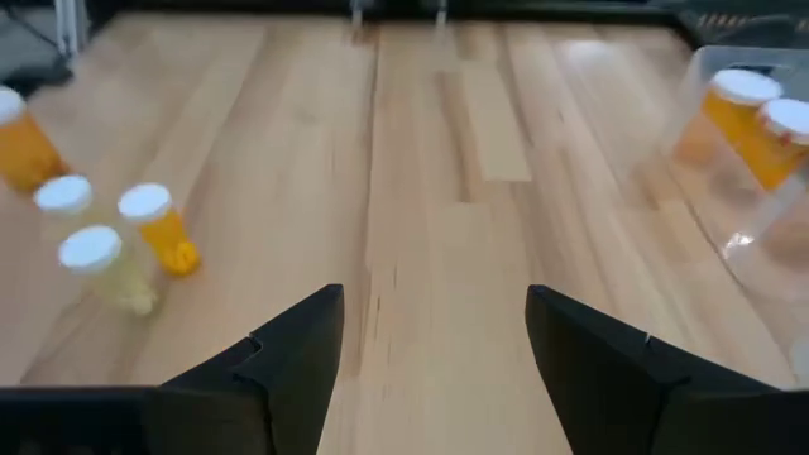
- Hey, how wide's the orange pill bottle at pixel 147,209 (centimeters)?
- 2.3 centimeters
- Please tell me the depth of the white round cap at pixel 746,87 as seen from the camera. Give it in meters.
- 0.317 meters
